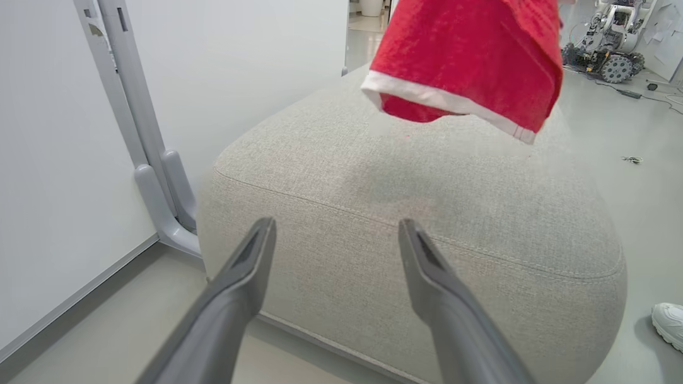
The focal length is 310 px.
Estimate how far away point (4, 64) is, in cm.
37.1
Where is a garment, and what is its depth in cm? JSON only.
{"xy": [467, 61], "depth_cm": 23.6}
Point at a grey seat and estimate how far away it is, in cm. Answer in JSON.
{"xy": [338, 168], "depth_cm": 38.7}
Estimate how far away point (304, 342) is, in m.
0.564
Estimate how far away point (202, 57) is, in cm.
66.0
